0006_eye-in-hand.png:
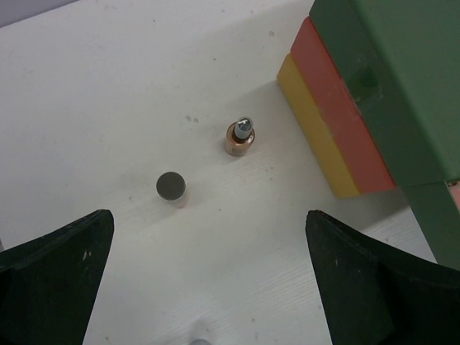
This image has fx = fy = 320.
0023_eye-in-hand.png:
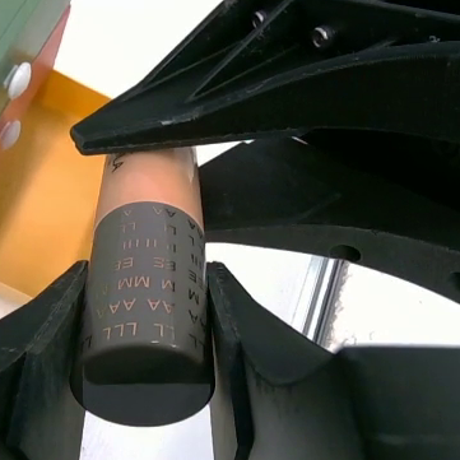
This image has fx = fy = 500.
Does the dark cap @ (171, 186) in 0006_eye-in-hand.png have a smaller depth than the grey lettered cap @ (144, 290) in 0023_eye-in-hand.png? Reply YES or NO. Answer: NO
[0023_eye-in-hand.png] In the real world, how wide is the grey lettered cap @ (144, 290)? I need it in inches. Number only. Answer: 1
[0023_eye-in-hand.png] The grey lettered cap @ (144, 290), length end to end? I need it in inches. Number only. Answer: 2
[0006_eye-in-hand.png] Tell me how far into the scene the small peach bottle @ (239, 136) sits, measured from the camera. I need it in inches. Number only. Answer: 15
